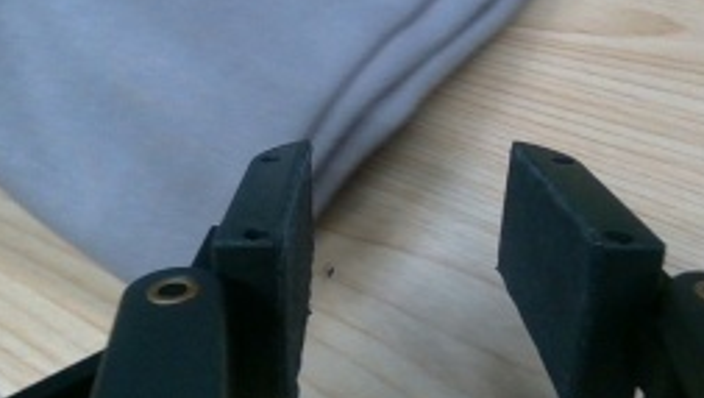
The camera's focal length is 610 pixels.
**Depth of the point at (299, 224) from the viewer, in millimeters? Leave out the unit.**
88

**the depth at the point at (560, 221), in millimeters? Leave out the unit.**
82

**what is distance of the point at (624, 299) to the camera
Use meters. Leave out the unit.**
0.075

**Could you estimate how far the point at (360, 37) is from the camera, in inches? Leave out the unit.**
6.5

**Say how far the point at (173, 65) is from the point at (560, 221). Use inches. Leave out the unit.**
4.9

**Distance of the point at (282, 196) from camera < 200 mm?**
yes

